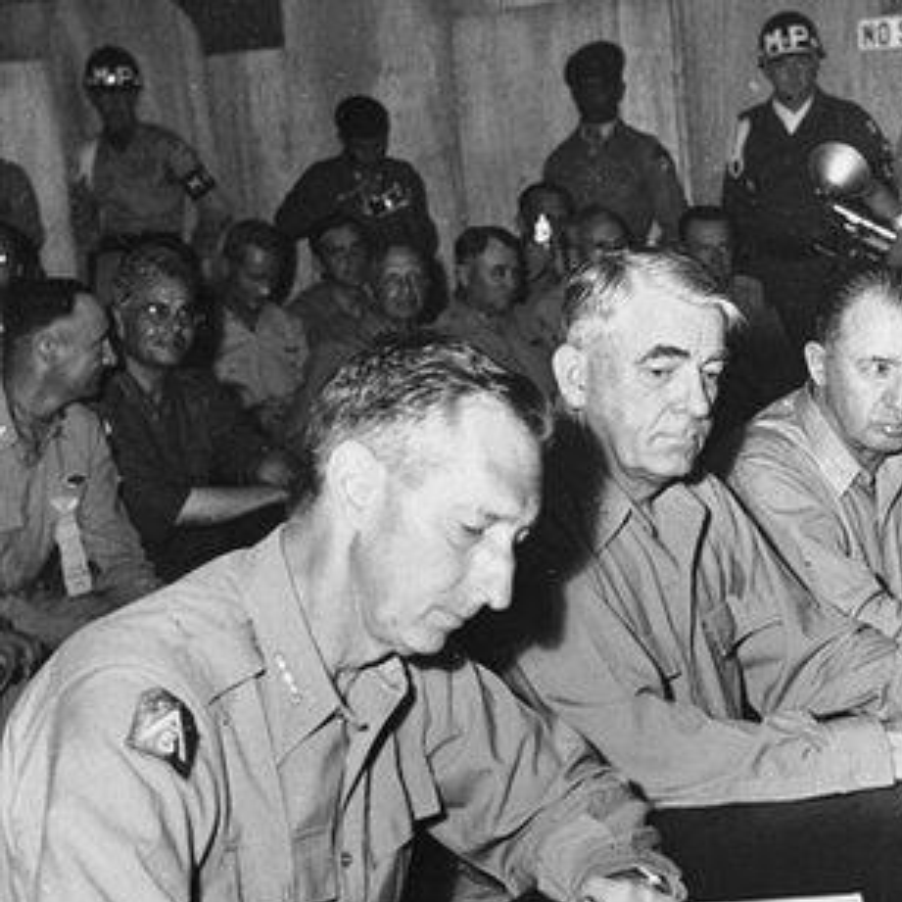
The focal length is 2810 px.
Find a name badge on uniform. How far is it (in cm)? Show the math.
Pixel: (71, 536)
Edges: (66, 477), (77, 594)
Apparent span = sqrt((77 - 66)^2 + (594 - 477)^2) = 118 px
Real span ≈ 18.6 cm
Distance = focal length * real span / apparent span = 2810 * 18.6 / 118 = 442.9 cm
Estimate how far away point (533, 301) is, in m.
6.582
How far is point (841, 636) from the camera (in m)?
3.074
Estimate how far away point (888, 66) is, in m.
6.330
